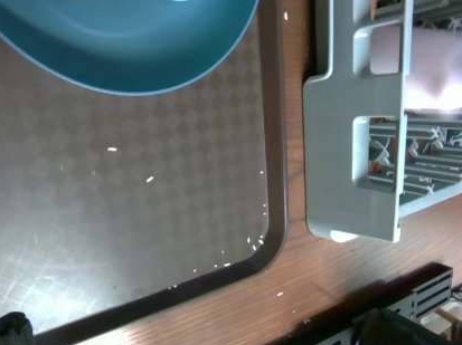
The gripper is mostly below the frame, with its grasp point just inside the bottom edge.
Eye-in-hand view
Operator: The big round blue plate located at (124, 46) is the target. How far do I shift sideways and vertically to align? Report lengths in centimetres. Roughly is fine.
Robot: 5 left and 6 up
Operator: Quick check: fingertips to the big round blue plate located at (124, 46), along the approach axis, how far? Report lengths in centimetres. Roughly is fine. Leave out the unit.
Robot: 21
